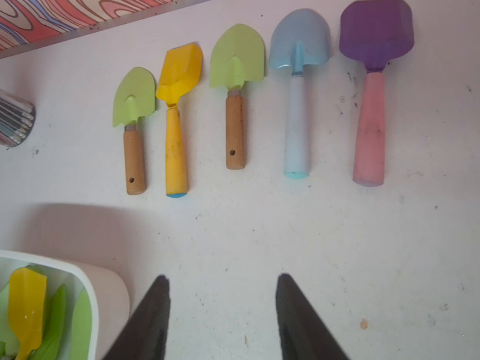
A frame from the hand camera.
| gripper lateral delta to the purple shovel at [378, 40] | right 16 centimeters |
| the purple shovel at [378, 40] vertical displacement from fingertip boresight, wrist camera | up 6 centimeters |
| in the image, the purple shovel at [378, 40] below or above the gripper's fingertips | above |
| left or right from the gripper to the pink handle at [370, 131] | right |
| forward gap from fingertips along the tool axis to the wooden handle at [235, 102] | 23 centimeters |
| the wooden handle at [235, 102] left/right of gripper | right |
